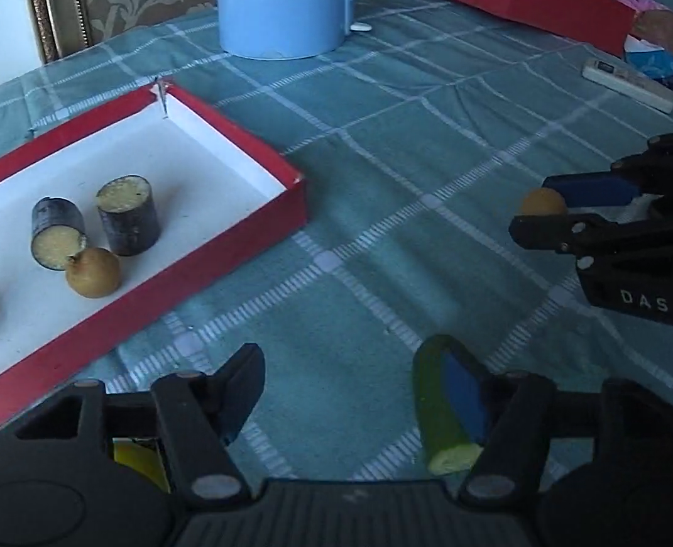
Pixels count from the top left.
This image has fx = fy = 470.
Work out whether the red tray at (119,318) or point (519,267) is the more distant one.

point (519,267)

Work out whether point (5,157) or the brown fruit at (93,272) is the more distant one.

point (5,157)

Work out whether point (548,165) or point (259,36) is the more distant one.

point (259,36)

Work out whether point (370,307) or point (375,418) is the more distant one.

point (370,307)

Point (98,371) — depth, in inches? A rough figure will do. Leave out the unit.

8

